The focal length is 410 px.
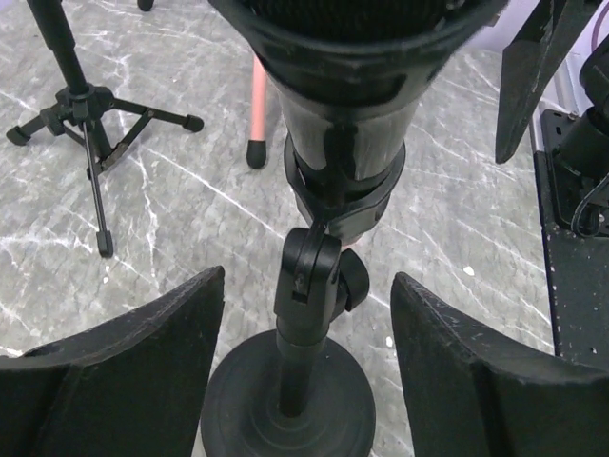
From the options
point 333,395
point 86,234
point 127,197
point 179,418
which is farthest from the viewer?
point 127,197

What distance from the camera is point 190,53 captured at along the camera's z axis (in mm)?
536

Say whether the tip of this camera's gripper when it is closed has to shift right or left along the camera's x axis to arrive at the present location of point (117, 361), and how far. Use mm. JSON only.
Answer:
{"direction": "left", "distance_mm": 34}

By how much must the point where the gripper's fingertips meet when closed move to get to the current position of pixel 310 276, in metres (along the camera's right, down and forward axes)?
(0.001, -0.003, -0.015)

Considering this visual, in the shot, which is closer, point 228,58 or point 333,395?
point 333,395

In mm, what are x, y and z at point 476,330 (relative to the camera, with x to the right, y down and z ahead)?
(39, 23, 90)

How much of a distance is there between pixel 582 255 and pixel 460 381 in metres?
0.391

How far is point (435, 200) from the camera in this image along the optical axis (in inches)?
16.25

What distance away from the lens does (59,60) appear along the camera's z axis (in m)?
0.303

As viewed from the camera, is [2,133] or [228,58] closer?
[2,133]

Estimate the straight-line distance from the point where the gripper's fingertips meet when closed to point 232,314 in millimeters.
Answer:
185

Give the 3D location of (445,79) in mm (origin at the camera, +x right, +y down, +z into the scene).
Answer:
(194, -204, 555)

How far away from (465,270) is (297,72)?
0.334 m

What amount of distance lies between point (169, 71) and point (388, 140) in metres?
0.472

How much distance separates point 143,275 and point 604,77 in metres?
0.445

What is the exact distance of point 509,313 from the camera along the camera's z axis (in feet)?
1.112

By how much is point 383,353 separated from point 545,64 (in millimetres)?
218

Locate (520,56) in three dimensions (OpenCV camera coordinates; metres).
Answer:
(0.117, -0.093, 0.216)

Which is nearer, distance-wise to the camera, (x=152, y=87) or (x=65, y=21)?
(x=65, y=21)

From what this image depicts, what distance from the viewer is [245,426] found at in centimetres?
25.6

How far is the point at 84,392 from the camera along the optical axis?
0.209 feet

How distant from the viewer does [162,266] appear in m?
0.340

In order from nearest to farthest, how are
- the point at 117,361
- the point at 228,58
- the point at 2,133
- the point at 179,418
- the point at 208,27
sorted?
1. the point at 117,361
2. the point at 179,418
3. the point at 2,133
4. the point at 228,58
5. the point at 208,27

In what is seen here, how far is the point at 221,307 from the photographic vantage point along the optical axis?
147mm

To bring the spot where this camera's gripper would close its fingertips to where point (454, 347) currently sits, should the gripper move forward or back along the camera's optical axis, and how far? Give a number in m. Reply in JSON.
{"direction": "back", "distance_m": 0.069}

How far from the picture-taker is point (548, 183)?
1.444 feet

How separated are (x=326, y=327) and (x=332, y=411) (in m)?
0.126
